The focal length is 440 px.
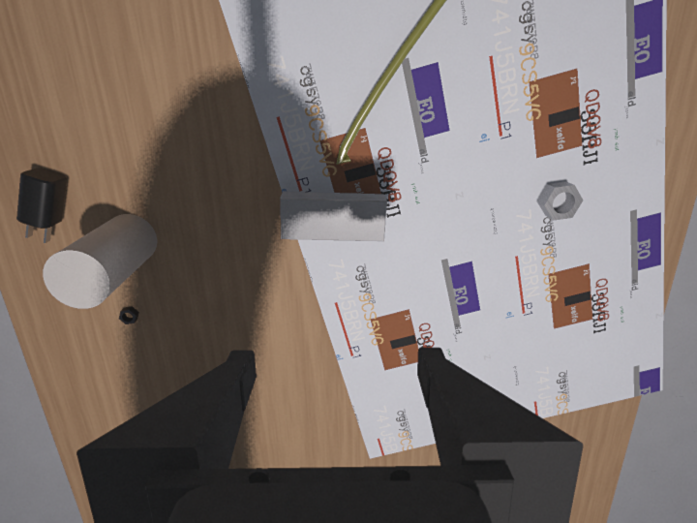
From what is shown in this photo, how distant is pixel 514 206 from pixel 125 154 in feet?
0.97

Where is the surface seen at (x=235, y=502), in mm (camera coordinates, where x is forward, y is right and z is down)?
(95, -24, 52)

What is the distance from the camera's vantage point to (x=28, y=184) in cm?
30.1

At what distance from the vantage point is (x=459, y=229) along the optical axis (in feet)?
1.15

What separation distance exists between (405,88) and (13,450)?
154.5cm

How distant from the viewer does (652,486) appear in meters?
1.42

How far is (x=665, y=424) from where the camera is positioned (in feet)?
4.36

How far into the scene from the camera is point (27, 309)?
0.36 m

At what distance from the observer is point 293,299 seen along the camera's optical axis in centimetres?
37.0

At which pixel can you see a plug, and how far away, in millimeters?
[41,199], 305 millimeters

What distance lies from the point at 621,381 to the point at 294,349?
307 millimetres

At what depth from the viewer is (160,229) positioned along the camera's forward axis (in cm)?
34.3

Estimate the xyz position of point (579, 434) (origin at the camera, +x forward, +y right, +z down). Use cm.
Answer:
(43.8, 23.1, 17.3)

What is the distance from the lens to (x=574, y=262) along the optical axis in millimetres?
364

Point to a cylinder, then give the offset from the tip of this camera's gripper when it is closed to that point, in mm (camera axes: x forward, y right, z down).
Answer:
[100,261], offset (92, -147, -40)

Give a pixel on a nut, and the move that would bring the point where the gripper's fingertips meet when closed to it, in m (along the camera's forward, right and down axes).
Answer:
(568, 204), offset (0.163, 0.175, -0.084)

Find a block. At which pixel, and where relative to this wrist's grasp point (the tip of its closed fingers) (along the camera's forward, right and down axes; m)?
(333, 216), offset (0.143, -0.006, -0.073)

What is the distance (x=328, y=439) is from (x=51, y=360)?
25.9cm

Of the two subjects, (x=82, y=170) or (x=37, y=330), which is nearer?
(x=82, y=170)

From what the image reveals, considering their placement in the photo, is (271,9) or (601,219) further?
(601,219)

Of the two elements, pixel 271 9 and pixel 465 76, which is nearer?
pixel 271 9
